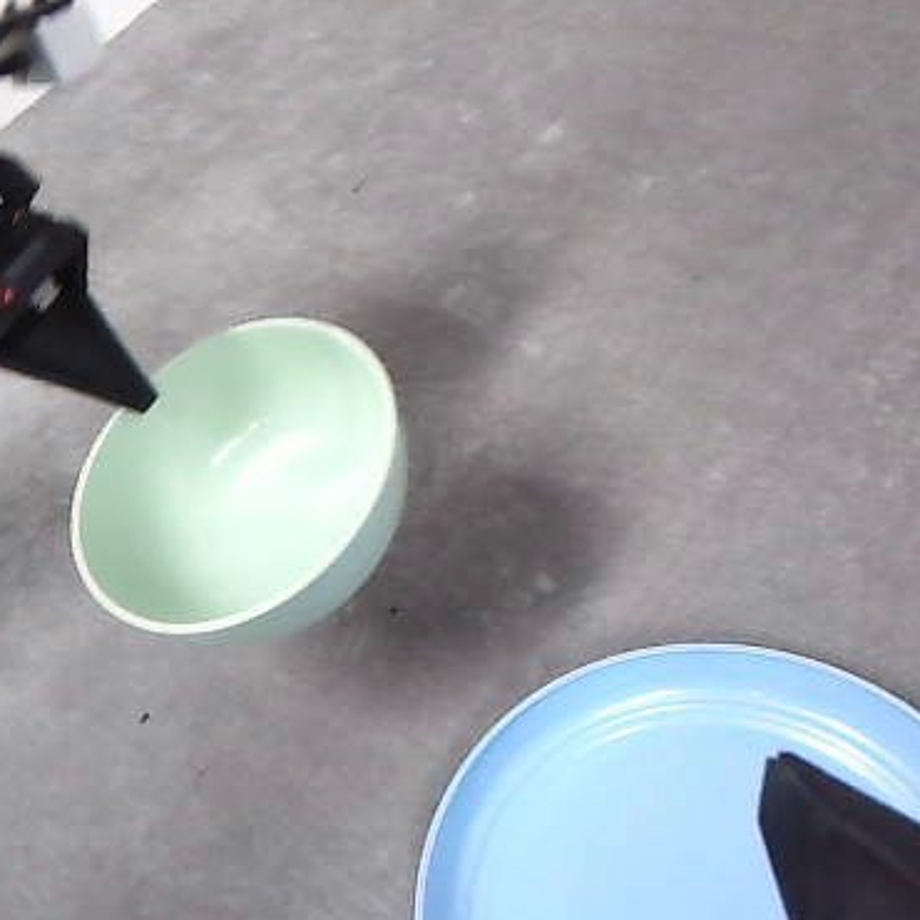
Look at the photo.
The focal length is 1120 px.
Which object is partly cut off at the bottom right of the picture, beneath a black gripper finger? It is a blue plate.
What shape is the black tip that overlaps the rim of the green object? It is a tapered wedge that narrows towards its end.
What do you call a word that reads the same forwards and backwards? A palindrome
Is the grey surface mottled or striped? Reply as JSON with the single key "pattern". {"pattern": "mottled"}
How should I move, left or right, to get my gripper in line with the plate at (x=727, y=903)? right
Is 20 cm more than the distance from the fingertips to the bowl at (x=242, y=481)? no
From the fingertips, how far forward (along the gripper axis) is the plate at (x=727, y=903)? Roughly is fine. ~21 cm
